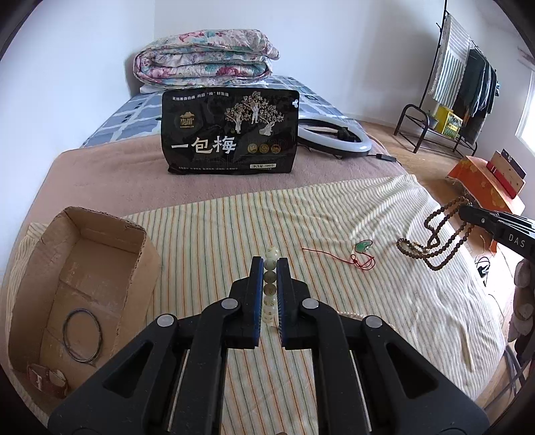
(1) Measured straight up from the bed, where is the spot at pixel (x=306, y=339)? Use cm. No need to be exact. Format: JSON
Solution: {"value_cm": 14}
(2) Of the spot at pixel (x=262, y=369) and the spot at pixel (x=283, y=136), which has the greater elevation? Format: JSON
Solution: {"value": "spot at pixel (x=283, y=136)"}
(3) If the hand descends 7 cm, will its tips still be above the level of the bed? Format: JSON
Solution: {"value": true}
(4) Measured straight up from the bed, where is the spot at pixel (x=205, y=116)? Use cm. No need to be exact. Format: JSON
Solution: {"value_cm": 10}
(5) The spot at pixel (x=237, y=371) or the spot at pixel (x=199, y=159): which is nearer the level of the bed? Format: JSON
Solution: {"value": "spot at pixel (x=237, y=371)"}
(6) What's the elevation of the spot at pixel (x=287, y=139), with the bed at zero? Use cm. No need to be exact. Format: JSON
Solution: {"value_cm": 7}
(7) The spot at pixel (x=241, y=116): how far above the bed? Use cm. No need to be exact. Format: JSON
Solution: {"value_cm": 10}
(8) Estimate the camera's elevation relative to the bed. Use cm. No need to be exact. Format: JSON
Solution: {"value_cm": 22}
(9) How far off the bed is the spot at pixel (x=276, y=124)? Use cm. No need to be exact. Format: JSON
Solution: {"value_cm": 9}
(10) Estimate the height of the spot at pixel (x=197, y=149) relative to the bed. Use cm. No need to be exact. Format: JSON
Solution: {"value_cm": 4}
